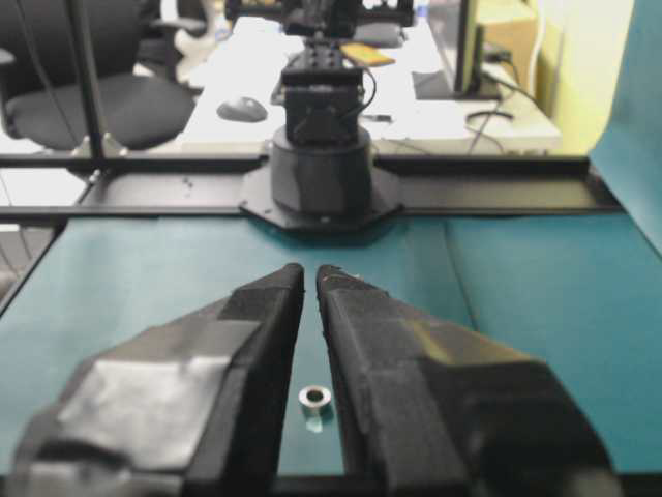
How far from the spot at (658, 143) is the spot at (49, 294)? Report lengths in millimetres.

609 mm

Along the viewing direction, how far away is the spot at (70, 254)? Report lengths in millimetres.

691 mm

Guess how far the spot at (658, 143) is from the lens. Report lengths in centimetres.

66.8 cm

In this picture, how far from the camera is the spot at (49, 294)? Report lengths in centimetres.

62.7 cm

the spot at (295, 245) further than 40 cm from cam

yes

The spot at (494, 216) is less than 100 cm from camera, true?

yes

